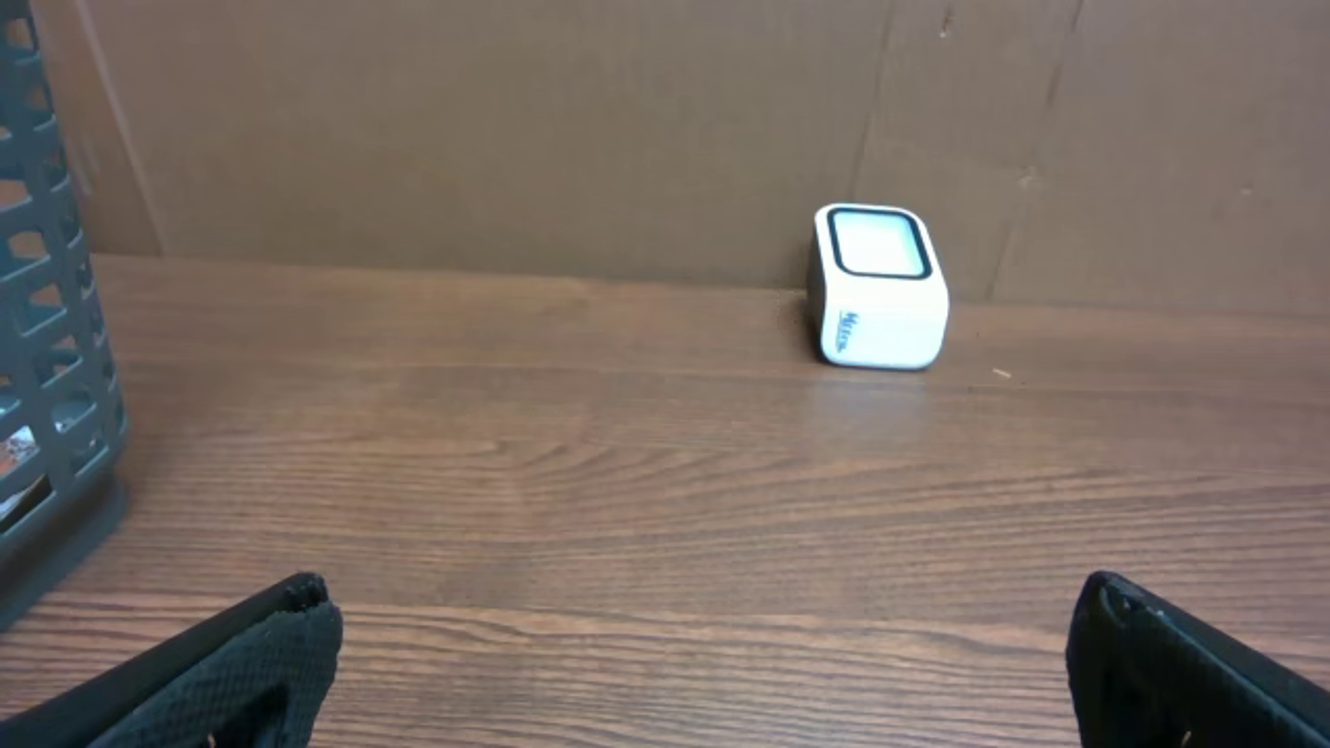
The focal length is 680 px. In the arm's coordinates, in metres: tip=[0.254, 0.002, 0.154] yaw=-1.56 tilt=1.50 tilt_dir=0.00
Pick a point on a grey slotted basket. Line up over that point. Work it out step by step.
Grey slotted basket: at (63, 412)
Going straight down, the gripper lands: below the image
Offset right in the image ≈ -0.270 m
Offset up in the image ≈ 0.192 m
Image right, in the arm's axes = (cos(yaw), sin(yaw)) = (cos(-1.56), sin(-1.56)) = (0.011, -1.000)
Image up, in the arm's axes = (-sin(yaw), cos(yaw)) = (1.000, 0.011)
Move = offset right × image right + offset up × image up = -0.270 × (0.011, -1.000) + 0.192 × (1.000, 0.011) = (0.189, 0.272) m
Goal = tip + move = (0.254, 0.002) + (0.189, 0.272) = (0.443, 0.274) m
Length of the move = √(0.189² + 0.272²) = 0.331 m
Lined up before moving (within 0.02 m)? 0.331 ≥ 0.02, so no
